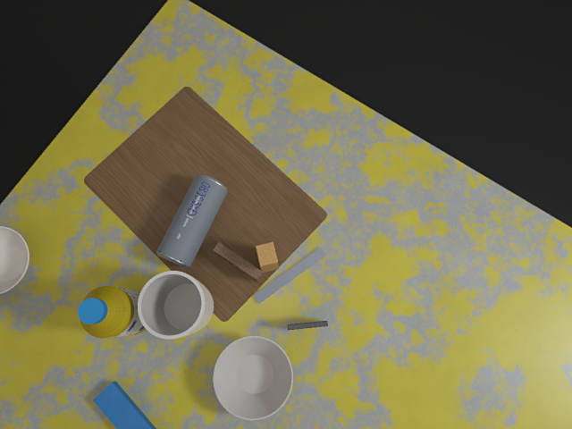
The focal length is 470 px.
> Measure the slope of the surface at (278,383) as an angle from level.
55°.
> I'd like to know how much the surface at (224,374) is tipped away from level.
55°.
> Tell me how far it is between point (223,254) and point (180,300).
9.7 cm.
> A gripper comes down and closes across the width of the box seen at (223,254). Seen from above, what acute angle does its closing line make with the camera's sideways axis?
58°.
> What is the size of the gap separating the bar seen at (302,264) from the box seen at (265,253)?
1.0 cm.
